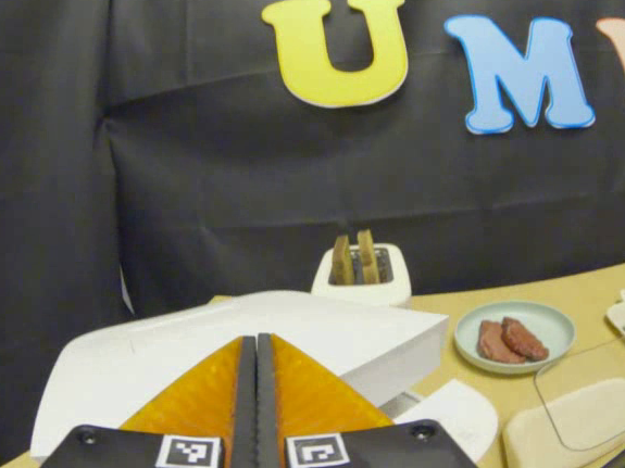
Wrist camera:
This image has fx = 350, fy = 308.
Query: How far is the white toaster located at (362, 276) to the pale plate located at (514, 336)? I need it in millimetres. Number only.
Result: 282
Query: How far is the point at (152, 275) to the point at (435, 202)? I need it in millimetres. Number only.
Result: 786
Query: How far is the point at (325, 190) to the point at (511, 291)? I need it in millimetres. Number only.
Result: 503
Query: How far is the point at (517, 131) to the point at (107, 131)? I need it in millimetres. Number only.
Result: 1097
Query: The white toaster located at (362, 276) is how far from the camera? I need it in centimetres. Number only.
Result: 50.3
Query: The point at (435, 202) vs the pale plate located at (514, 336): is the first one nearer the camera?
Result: no
